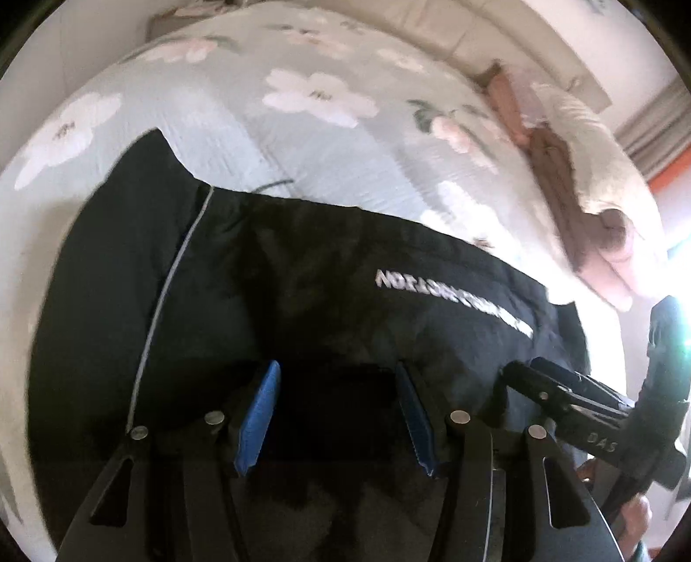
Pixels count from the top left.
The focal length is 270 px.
The bed cover near [324, 140] sits 30.8 centimeters from the camera.
Comparing pixel [239, 452] with pixel [210, 125], the object at greater depth is pixel [210, 125].
Pixel [455, 176] sits 39.8 centimeters from the camera.
Pixel [549, 201] appears at a camera distance of 58.1 centimeters.
The range from the camera to pixel [294, 139] is 28.8 centimeters.
Along the camera's viewing axis, pixel [424, 118] is 45.6 centimeters out.
Pixel [483, 149] is at a depth of 52.2 centimeters.
